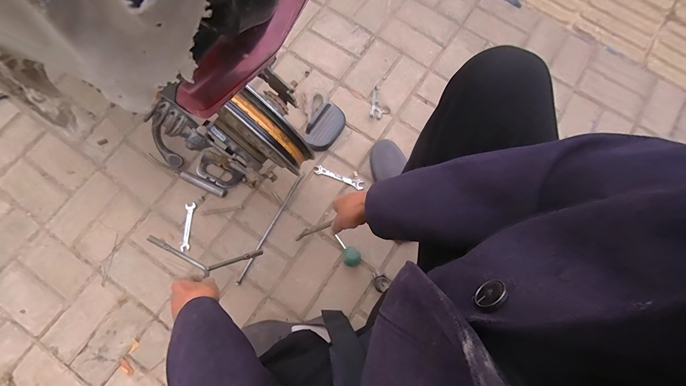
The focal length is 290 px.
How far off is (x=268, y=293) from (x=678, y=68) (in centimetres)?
154.8

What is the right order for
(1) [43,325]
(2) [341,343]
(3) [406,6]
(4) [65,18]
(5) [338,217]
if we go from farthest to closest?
(3) [406,6]
(1) [43,325]
(5) [338,217]
(2) [341,343]
(4) [65,18]

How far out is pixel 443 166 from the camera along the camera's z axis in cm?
37.9

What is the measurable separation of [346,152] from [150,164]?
0.56m

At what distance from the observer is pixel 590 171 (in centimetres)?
24.5

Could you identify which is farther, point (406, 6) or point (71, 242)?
point (406, 6)

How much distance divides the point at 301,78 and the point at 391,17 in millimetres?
374

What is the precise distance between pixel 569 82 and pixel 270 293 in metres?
1.12

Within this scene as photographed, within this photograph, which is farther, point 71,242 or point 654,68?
point 654,68

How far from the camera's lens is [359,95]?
885mm

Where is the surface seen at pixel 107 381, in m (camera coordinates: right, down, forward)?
(-0.577, 0.462, 0.710)

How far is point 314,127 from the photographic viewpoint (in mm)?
830

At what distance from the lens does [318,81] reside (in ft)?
2.94

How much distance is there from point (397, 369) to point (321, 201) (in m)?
0.63

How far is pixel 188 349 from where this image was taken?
33.4 cm

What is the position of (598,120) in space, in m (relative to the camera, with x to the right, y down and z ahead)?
(0.814, -0.232, 0.924)

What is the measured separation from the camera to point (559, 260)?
18.9 cm

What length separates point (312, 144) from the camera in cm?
82.7

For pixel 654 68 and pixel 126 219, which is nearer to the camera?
pixel 126 219

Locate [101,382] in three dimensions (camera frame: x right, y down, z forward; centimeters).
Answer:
(-59.1, 46.5, 70.9)

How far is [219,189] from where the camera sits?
2.613 ft

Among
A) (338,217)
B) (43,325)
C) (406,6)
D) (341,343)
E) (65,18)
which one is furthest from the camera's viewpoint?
(406,6)

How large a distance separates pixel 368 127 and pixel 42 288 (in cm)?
97.8
